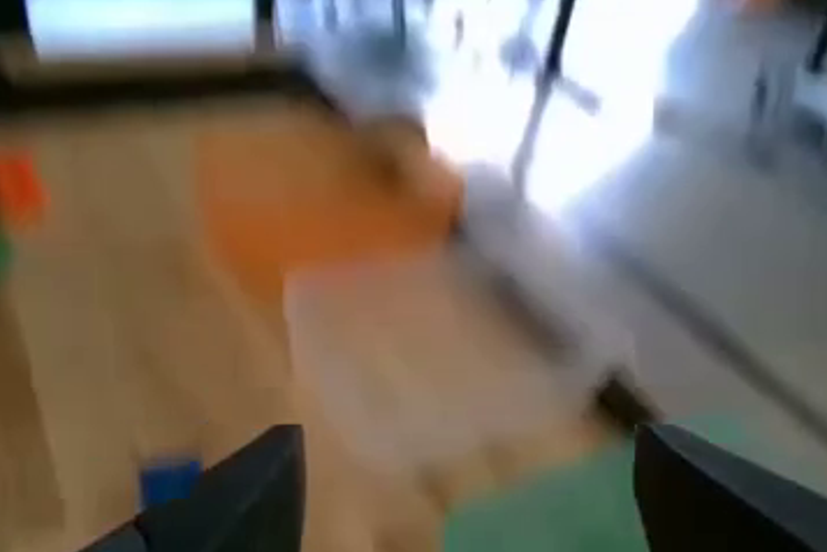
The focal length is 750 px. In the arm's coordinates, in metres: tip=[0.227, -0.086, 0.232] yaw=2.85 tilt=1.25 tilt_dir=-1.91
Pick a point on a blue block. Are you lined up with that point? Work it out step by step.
Blue block: pixel (154, 481)
Going straight down, the gripper lands: below the image
Gap right in the image ≈ -0.108 m
Gap up in the image ≈ 0.176 m
Image right, in the arm's axes = (cos(yaw), sin(yaw)) = (cos(2.85), sin(2.85)) = (-0.958, 0.287)
Image up, in the arm's axes = (-sin(yaw), cos(yaw)) = (-0.287, -0.958)
Move = gap right · image right + gap up · image up = -0.108 · (-0.958, 0.287) + 0.176 · (-0.287, -0.958) = (0.053, -0.200) m
Goal = tip + move = (0.227, -0.086) + (0.053, -0.200) = (0.280, -0.286) m
Length of the move = √(0.053² + (-0.200)²) = 0.207 m
Lined up (within 0.02 m)? 0.207 ≥ 0.02, so no
